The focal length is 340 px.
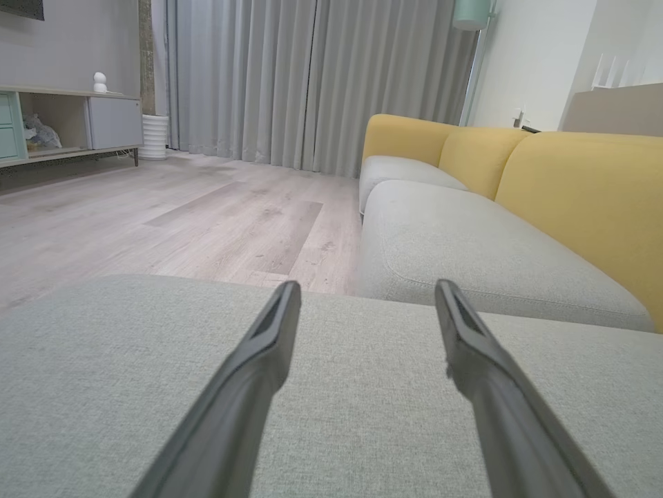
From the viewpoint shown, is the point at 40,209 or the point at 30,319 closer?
the point at 30,319

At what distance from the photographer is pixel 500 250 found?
697mm

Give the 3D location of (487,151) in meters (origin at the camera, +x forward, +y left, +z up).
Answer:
(1.713, -0.813, 0.510)

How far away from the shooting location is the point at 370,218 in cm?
107.9

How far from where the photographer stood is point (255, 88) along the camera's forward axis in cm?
343.9

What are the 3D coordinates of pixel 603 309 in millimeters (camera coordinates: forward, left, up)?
(561, -498, -110)

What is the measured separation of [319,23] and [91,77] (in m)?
1.940

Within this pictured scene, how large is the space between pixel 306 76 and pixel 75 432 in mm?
3629

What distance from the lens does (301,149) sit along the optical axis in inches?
141.59

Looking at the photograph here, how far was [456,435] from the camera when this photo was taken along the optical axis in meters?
0.221

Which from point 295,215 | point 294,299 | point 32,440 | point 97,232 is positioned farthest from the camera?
point 295,215

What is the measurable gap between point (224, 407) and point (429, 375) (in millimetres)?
250

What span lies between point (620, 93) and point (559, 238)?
756mm

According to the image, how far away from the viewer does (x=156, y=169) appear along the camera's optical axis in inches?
106.38

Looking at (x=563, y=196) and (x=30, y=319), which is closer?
(x=30, y=319)

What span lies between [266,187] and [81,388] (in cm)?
248.5

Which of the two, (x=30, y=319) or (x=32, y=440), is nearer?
(x=32, y=440)

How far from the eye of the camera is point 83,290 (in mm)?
392

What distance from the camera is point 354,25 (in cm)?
320.3

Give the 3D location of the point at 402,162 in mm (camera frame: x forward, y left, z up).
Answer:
(2273, -479, 581)

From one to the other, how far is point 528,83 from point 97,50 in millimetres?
2973

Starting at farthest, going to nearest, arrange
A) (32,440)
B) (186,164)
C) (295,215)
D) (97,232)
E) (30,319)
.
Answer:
1. (186,164)
2. (295,215)
3. (97,232)
4. (30,319)
5. (32,440)

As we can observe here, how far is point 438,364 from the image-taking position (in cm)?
29.3
